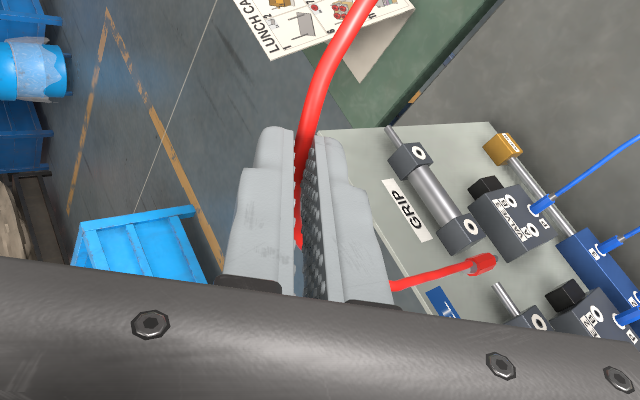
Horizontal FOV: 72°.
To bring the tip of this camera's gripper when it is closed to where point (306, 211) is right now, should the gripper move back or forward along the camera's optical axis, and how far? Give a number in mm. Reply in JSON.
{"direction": "back", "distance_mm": 18}

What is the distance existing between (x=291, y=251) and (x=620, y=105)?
2.277 feet

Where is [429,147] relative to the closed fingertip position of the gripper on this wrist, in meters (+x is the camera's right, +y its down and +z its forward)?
(0.158, -0.057, 0.455)

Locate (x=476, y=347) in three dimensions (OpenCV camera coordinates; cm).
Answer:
(2.4, 2.3, 6.8)

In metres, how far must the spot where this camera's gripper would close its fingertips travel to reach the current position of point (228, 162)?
2.90

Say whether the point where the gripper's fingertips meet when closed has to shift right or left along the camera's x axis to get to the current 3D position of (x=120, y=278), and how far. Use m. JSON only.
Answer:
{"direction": "left", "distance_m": 0.020}

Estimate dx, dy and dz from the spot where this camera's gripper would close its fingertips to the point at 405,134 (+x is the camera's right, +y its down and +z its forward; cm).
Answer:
(12.2, -7.3, 44.2)

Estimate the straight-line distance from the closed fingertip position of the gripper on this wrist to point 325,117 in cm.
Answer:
211.6

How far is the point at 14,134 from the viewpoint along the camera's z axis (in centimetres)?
602.9

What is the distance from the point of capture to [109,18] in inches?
164.01

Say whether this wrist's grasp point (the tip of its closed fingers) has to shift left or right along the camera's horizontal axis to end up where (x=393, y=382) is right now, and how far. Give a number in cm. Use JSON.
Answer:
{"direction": "right", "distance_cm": 1.8}

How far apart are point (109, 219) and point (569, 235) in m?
3.00

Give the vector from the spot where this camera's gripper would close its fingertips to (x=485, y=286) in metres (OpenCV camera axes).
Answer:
(0.190, 0.110, 0.336)

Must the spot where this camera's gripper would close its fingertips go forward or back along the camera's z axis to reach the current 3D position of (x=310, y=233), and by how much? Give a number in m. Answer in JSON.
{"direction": "back", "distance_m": 0.032}

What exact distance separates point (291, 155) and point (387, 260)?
198.1cm

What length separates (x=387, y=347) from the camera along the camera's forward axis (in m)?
0.06

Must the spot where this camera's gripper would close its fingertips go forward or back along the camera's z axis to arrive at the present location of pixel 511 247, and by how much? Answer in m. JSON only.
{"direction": "forward", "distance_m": 0.376}

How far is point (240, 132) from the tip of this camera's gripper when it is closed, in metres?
2.74

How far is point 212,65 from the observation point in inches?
115.97

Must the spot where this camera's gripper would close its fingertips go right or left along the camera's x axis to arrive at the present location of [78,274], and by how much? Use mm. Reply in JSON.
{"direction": "left", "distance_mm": 25}
